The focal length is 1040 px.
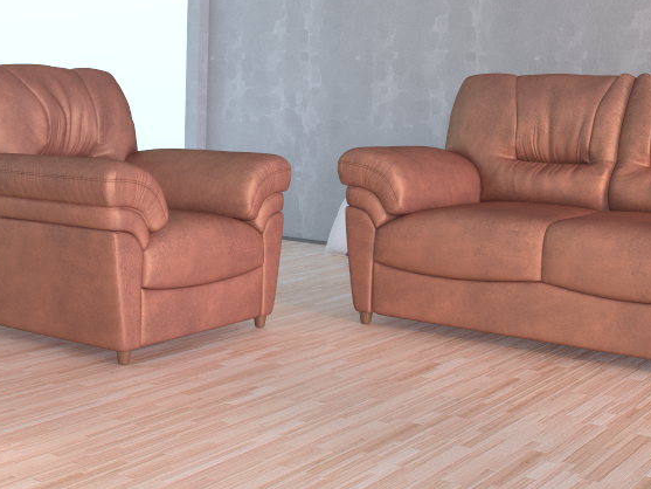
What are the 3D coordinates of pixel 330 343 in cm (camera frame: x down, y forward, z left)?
(34, 355, -1)

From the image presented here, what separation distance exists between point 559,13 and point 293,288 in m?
1.93

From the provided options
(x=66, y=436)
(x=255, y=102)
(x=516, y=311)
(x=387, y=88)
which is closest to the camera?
(x=66, y=436)

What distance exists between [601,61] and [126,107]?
7.81 ft

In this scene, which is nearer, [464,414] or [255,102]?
[464,414]

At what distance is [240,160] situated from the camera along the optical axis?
365 centimetres

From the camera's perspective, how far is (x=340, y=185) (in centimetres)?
591

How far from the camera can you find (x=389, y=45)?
565 centimetres

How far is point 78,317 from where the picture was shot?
317 centimetres

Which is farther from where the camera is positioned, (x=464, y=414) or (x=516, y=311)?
(x=516, y=311)

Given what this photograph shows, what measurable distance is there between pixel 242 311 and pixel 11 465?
1.40 meters

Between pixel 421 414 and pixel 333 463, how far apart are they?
0.47 m

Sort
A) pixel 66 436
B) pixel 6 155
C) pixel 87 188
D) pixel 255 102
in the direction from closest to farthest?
pixel 66 436 → pixel 87 188 → pixel 6 155 → pixel 255 102

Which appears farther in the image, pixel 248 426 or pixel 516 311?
pixel 516 311

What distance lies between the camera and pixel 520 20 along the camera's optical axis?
5.23 meters

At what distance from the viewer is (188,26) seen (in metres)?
6.30

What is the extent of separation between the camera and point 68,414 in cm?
265

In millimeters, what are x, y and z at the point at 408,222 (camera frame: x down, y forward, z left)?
(-78, 3695, -294)

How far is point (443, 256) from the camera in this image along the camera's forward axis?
361 centimetres

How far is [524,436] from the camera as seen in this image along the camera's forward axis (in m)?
2.63

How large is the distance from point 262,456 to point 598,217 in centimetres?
169

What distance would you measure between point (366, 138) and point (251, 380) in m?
2.95

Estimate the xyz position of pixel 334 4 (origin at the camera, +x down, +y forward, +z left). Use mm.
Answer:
(-1358, 5816, -53)
